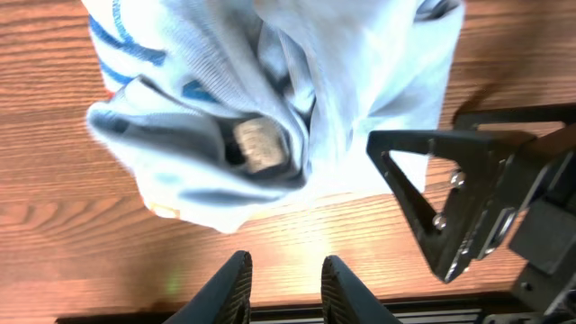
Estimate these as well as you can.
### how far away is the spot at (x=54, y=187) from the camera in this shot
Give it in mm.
261 millimetres

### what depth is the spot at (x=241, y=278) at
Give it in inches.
3.2 inches

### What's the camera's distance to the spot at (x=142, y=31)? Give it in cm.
16.2 centimetres

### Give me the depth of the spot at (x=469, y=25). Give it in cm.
17.9 centimetres

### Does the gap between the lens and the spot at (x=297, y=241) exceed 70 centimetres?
no

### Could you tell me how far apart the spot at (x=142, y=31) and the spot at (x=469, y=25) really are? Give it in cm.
19.5 centimetres

